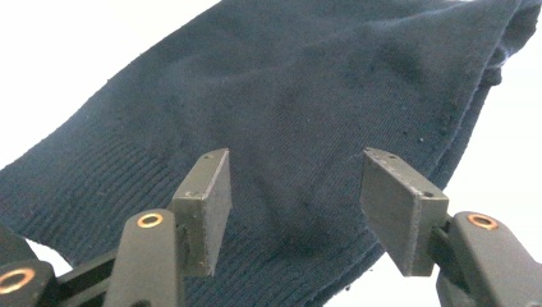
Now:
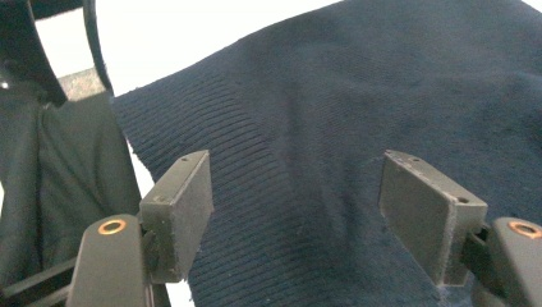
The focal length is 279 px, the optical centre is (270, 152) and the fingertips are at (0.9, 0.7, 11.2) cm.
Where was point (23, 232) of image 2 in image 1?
out of view
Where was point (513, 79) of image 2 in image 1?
[360, 30]
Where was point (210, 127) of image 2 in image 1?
[97, 170]
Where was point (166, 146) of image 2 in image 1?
[55, 209]
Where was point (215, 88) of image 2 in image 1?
[93, 132]
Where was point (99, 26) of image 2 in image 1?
out of view
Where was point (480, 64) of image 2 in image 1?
[332, 27]
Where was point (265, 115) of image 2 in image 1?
[154, 138]
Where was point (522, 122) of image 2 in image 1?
[379, 57]
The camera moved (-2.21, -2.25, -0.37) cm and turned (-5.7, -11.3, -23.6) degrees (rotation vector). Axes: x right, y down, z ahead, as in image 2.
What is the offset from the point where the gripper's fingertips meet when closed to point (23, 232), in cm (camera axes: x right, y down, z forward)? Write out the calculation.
Match in image 1: out of view, so can't triangulate
Depth ~ 23.8 cm
Right of the camera ~ -21.3 cm
Down from the camera ~ 6.8 cm
Offset = (right, down, depth) - fingertips = (-21.3, 6.8, 23.8) - (0.9, 0.7, 11.2) = (-22.2, 6.1, 12.6) cm
Between the fingers? no
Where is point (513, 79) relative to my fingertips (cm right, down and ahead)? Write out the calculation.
Match in image 1: (360, 30)
Lens distortion: small
With the camera's turn undone = (360, 30) rotated by (5.7, 11.3, 23.6) degrees = (487, 47)
Shift in y = 47 - 79 = -32 px
Pixels from centre = 47 - 152 = -105 px
Depth = (focal length * move down - pixels from centre * move ahead) / shift = (279 * (-2.25) - (-105) * (-0.37)) / (-32) = (-627.75 - 38.85) / (-32) = -666.6 / (-32) = 20.8 cm
Right of the camera ~ 18.3 cm
Down from the camera ~ -5.5 cm
Offset = (right, down, depth) - fingertips = (18.3, -5.5, 20.8) - (0.9, 0.7, 11.2) = (17.4, -6.2, 9.6) cm
Between the fingers? no
